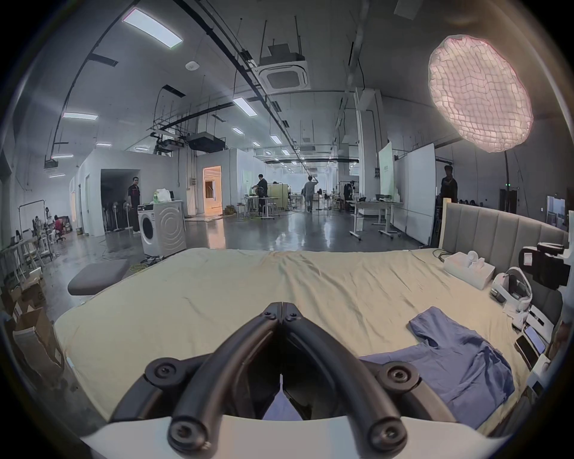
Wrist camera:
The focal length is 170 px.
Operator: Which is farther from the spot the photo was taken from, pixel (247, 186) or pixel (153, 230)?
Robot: Pixel (247, 186).
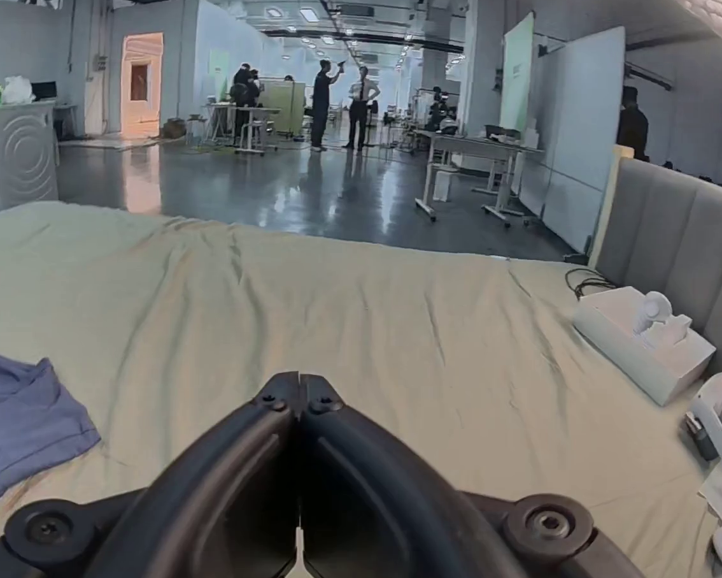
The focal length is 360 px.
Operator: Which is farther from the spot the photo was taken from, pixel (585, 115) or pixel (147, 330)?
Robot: Pixel (585, 115).
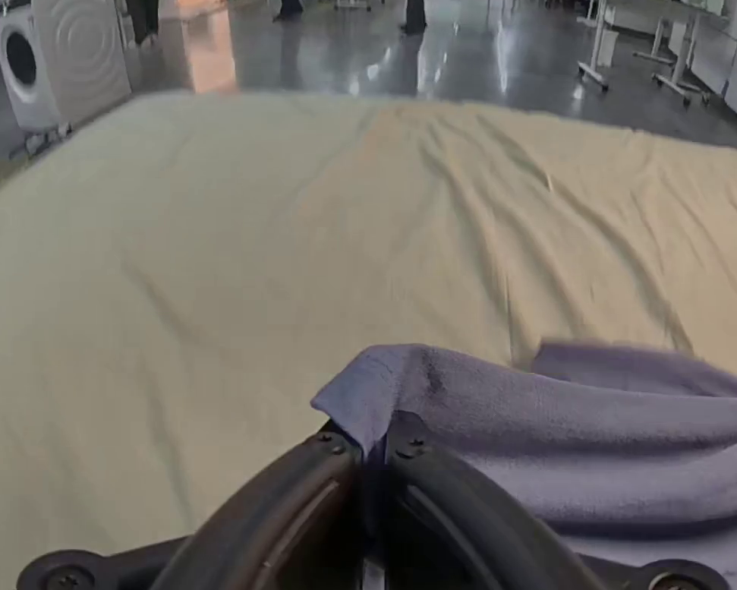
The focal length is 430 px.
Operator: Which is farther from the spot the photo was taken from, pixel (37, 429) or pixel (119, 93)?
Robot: Pixel (119, 93).
